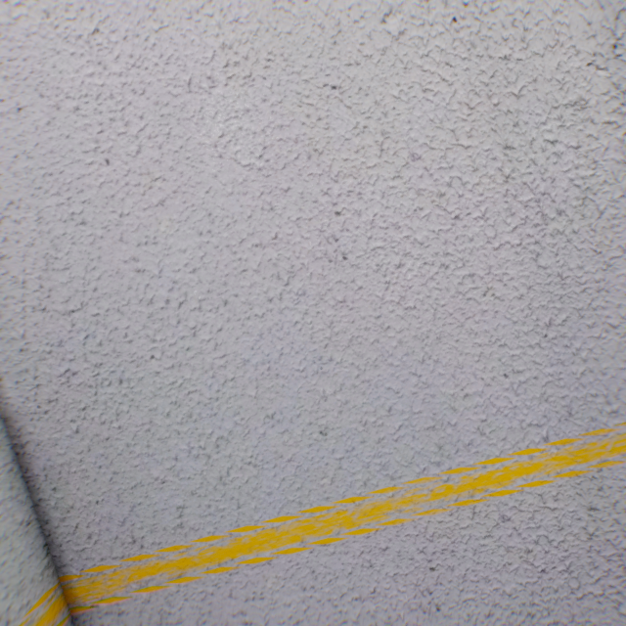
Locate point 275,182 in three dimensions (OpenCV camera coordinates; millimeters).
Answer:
(-98, -339, 812)

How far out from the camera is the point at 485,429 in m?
0.86

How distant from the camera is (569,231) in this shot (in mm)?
829

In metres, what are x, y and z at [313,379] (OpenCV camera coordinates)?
(0.00, 0.18, 0.84)

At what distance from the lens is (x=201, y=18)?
0.79m

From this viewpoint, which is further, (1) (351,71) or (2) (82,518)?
(2) (82,518)

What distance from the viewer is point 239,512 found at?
0.86 metres

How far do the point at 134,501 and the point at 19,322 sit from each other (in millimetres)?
568

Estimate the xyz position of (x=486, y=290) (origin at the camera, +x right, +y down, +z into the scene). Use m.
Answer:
(0.46, -0.06, 0.83)

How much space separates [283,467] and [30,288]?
2.68 feet

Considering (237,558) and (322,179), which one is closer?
(322,179)

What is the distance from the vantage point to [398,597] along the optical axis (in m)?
0.88

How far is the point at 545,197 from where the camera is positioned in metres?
0.82

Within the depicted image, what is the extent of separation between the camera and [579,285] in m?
0.84

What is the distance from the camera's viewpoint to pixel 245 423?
33.3 inches

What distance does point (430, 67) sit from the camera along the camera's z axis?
801mm

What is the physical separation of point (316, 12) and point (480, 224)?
0.68 m

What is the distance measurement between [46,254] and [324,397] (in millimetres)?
819

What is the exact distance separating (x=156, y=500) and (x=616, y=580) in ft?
4.30

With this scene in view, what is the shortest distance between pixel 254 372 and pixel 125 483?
0.47 m
